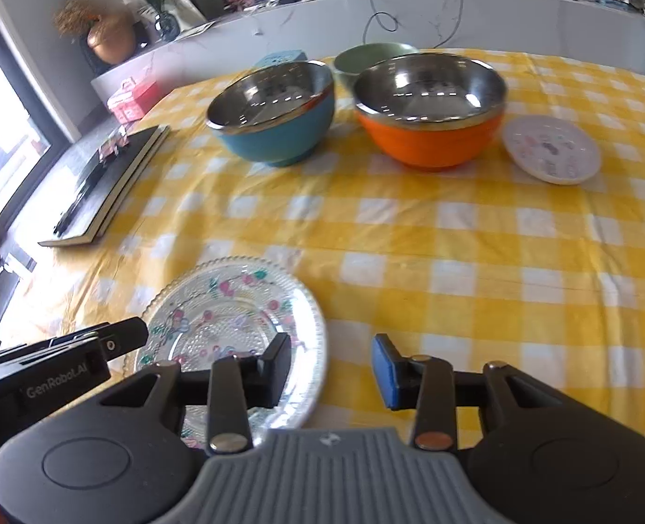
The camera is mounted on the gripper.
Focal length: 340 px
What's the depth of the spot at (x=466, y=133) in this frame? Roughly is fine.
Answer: Roughly 21 cm.
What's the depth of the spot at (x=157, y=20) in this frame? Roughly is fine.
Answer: Roughly 139 cm.
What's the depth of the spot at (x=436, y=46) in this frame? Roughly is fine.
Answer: Roughly 120 cm.
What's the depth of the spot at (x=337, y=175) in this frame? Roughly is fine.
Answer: Roughly 30 cm.
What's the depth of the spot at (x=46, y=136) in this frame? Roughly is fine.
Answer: Roughly 174 cm.
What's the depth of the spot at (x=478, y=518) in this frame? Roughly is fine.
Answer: Roughly 4 cm.
